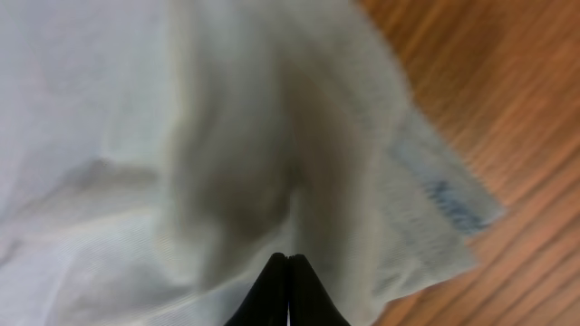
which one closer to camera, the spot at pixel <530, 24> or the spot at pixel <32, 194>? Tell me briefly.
The spot at pixel <530, 24> is closest.
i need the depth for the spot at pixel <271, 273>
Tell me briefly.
Roughly 7.6 centimetres from the viewpoint.
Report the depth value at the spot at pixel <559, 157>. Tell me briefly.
Around 10.2 centimetres.
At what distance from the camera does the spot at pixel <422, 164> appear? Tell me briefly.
Roughly 10.6 centimetres.
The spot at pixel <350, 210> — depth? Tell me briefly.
The camera is 11.0 centimetres from the spot at pixel <350, 210>.
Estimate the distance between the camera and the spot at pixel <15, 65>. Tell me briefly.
I'd estimate 10.1 centimetres.
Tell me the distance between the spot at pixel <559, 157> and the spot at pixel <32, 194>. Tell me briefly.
Somewhere around 19.5 centimetres.
